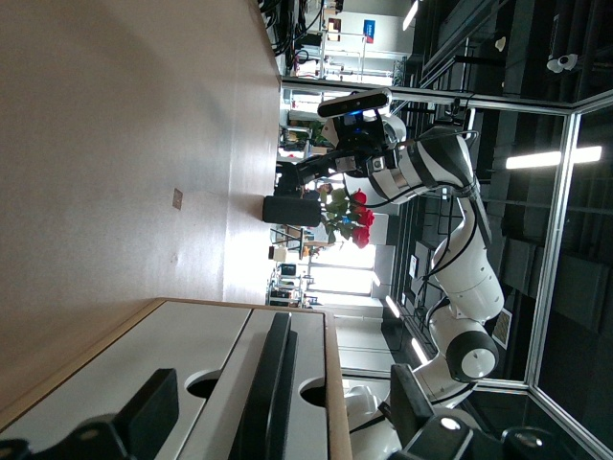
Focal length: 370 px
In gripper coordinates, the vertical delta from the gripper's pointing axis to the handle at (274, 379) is 30 millimeters down.
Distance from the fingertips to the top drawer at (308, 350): 174 millimeters.
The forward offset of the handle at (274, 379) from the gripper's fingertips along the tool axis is 56 millimeters.
